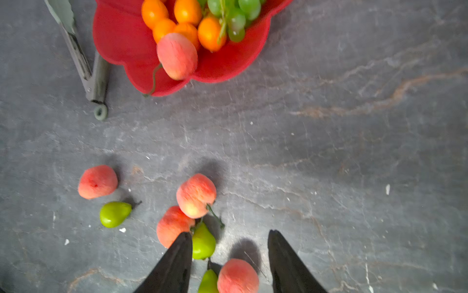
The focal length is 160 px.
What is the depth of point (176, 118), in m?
0.221
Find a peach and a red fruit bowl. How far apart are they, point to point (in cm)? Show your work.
Peach: pixel (98, 181), depth ≈ 21.3 cm
Red fruit bowl: pixel (125, 45), depth ≈ 20.7 cm
Gap in the image plane ≈ 16.7 cm
Depth gap = 21.3 - 20.7 = 0.6 cm
Total distance = √(gap in the image plane² + depth gap²) = √(16.7² + 0.6²) = 16.7 cm
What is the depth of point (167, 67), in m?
0.168
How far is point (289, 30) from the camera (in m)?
0.186
